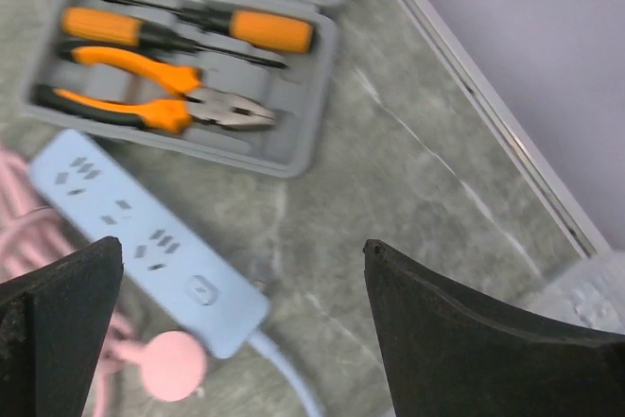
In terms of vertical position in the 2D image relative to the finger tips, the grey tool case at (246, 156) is further up.
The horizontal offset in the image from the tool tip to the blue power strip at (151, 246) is 5.8 centimeters left.
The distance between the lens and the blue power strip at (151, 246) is 24.6 centimeters.
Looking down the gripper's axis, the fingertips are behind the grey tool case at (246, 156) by 10.7 centimeters.
